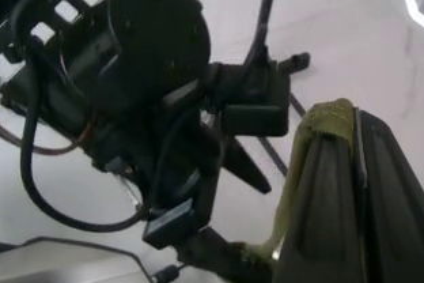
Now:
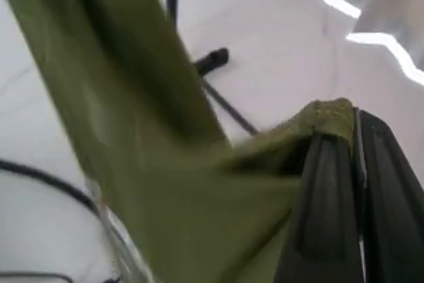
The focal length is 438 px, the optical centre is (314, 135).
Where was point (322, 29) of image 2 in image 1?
[405, 46]
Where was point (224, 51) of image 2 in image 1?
[306, 55]
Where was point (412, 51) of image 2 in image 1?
out of view
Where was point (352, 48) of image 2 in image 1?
out of view
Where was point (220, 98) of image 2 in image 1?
[295, 101]
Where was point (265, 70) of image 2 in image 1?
[343, 80]
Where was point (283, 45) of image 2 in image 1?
[363, 58]
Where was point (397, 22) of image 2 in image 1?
out of view
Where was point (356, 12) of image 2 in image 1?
out of view
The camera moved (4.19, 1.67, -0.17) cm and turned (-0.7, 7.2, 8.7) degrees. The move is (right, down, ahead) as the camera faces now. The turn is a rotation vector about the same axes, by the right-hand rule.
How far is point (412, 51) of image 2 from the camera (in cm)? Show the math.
Same point in image 1: out of view, so can't triangulate
Estimated depth ≈ 145.5 cm
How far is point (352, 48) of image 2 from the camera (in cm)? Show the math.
Same point in image 1: out of view, so can't triangulate
Estimated depth ≈ 149.1 cm
